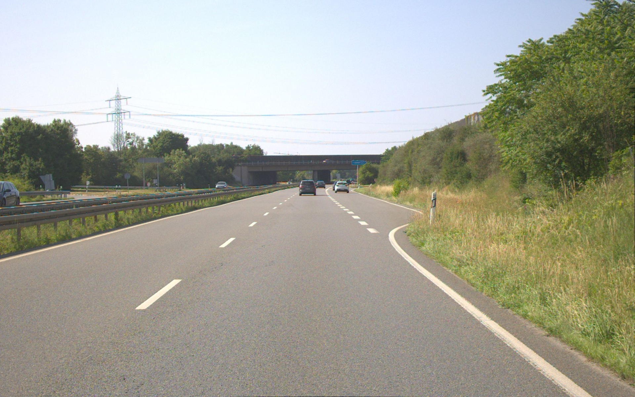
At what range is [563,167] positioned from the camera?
1293 inches

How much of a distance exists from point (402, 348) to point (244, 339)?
60.4 inches

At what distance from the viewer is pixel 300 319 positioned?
40.7ft

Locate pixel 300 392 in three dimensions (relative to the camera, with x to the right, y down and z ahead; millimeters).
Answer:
(-109, 1426, 8224)

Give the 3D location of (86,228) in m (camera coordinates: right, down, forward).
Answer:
(-6.66, 0.99, 32.91)

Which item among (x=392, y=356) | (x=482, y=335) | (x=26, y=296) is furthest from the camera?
(x=26, y=296)

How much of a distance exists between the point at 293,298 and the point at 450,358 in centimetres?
519

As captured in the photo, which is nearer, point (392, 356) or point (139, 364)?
point (139, 364)

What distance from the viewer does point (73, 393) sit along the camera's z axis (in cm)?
813

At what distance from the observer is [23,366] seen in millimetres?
9184

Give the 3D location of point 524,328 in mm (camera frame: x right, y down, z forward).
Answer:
(2176, 1379, 11800)

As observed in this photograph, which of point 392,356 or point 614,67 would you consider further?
point 614,67

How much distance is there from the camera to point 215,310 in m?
13.3

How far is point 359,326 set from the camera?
39.0 ft

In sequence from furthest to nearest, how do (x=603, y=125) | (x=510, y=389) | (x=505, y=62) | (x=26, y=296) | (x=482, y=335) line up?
(x=505, y=62)
(x=603, y=125)
(x=26, y=296)
(x=482, y=335)
(x=510, y=389)

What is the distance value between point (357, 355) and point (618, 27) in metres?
31.3

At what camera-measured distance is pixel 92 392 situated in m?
8.15

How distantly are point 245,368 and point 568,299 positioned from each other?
4.37m

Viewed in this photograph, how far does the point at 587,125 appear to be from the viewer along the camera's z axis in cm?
3143

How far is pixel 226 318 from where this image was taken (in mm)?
12419

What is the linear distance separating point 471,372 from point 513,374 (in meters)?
0.33

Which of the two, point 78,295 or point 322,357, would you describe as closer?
point 322,357

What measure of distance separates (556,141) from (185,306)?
20402mm
